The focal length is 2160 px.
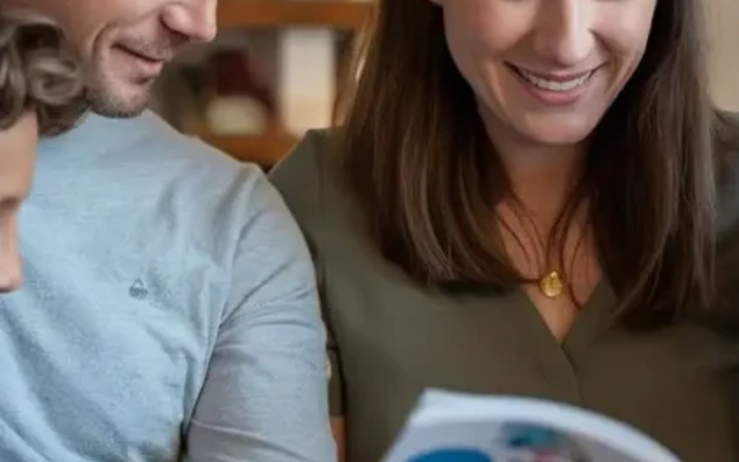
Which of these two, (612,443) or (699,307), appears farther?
(699,307)

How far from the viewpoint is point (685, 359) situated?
1796 millimetres

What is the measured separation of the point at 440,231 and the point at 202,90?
2.02 m

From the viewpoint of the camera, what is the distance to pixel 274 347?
1684 millimetres

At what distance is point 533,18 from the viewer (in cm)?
172

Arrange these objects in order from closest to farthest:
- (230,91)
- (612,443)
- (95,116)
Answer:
(612,443) < (95,116) < (230,91)

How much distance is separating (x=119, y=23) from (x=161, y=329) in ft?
0.78

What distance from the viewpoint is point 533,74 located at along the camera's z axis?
1734mm

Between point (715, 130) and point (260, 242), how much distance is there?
0.41 m

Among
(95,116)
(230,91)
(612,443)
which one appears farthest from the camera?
(230,91)

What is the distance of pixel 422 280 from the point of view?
5.91 ft

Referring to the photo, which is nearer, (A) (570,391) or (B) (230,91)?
(A) (570,391)

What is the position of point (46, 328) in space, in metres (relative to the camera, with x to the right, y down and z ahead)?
(-0.24, 0.07, 1.64)

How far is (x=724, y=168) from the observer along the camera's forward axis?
72.7 inches

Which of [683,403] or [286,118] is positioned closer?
[683,403]

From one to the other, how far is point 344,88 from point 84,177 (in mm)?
408

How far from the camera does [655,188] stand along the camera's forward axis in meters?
1.79

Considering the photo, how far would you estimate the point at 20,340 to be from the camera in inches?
64.6

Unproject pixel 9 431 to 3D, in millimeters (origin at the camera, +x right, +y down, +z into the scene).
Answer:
(-268, 150, 1618)

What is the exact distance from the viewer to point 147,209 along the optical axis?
1699 millimetres

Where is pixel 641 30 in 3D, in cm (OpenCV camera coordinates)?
(22, -16, 174)

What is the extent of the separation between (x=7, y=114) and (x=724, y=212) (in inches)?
27.6

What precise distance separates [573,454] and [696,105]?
0.67 m
